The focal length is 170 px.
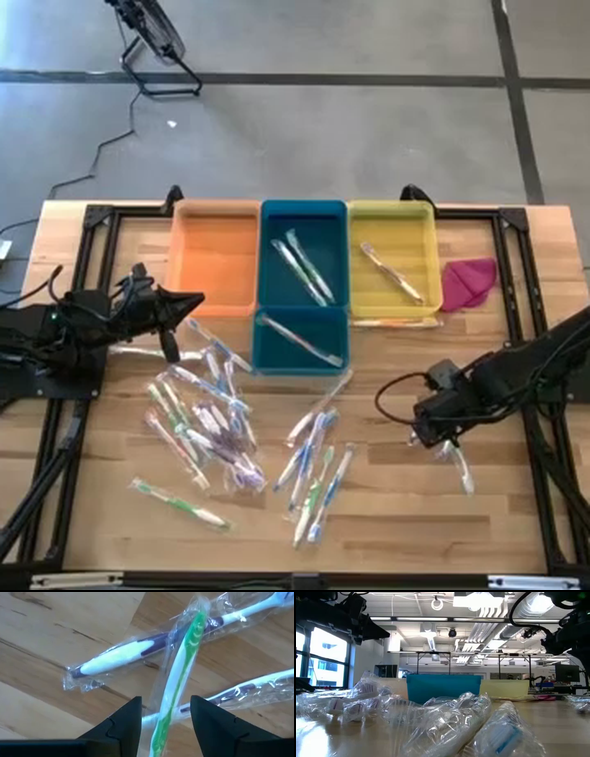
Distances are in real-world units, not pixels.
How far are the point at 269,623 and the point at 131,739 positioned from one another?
111mm

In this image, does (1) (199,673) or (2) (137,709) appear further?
(1) (199,673)

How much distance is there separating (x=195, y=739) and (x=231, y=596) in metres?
0.12

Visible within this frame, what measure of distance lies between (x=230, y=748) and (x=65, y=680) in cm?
12.5

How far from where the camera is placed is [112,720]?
0.234 feet

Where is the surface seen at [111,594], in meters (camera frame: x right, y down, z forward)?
(-0.023, -0.052, 0.112)

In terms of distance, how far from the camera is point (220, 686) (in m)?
0.13

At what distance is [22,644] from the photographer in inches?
5.18

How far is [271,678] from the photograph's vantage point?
4.73 inches

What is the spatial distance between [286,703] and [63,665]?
6.80 inches

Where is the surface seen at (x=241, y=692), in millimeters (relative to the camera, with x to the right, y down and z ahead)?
(71, 13, 127)

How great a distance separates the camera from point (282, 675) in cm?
11.8

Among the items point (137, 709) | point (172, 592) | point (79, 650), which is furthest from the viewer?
point (79, 650)

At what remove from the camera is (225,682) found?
12.7 cm

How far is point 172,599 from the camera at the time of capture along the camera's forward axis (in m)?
0.11

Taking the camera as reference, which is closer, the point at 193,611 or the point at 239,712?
the point at 193,611

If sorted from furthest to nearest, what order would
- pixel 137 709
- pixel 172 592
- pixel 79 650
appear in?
pixel 79 650, pixel 172 592, pixel 137 709

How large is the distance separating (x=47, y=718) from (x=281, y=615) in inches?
7.84

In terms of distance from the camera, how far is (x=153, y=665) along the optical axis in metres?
0.13

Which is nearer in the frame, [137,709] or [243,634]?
[137,709]

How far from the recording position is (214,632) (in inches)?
4.47

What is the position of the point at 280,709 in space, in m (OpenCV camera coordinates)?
(0.103, 0.027, 0.128)

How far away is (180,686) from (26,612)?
0.401 ft
